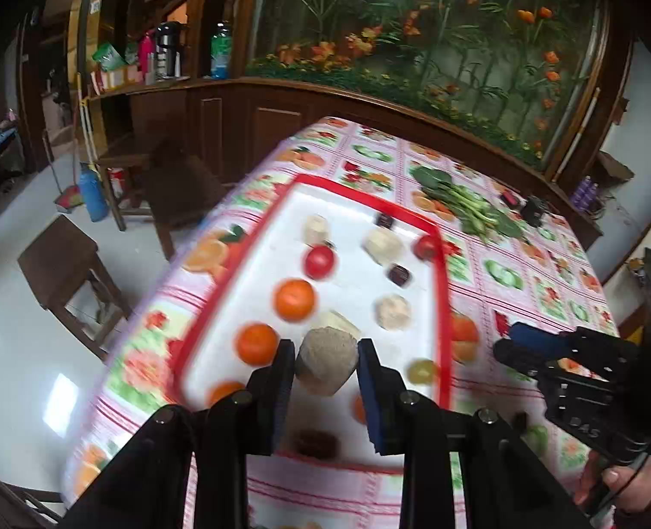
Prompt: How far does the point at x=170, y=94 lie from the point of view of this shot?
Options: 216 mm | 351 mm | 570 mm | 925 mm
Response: 925 mm

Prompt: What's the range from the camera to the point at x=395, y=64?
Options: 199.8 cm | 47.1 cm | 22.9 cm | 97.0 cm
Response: 97.0 cm

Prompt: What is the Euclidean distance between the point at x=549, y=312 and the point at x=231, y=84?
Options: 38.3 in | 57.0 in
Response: 57.0 in

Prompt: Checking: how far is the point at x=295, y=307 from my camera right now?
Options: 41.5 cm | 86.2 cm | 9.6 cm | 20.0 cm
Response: 20.0 cm

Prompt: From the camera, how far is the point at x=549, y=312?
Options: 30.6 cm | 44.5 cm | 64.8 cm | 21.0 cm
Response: 30.6 cm

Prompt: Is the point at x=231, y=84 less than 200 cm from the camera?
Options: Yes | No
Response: Yes

